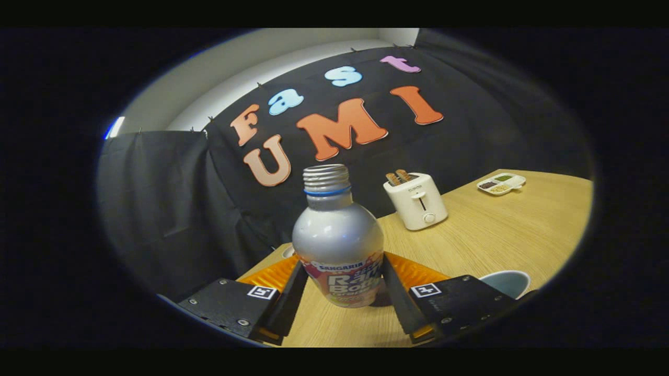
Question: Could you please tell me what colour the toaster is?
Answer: White or off-white

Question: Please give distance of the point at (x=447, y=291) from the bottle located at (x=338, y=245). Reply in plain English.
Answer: I get 0.070 meters.

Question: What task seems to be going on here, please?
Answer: The gripper seems to be grasping a bottle above the table.

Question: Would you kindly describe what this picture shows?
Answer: A wide-angle view shows a gripper around a silvery bottle at a wooden table, with a toaster and a divided tray nearby and a dark curtain behind bearing the letters "Fast UMI".

